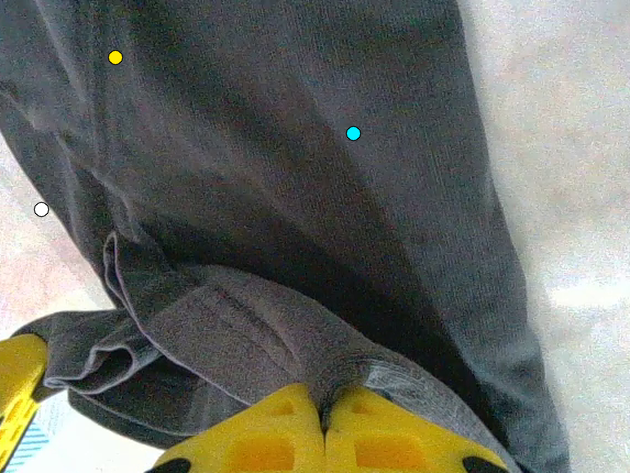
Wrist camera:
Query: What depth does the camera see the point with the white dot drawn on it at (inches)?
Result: 10.3 inches
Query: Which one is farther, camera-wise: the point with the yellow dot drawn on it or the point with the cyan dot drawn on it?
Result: the point with the yellow dot drawn on it
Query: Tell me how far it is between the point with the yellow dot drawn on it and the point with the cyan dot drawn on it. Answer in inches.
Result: 3.6 inches
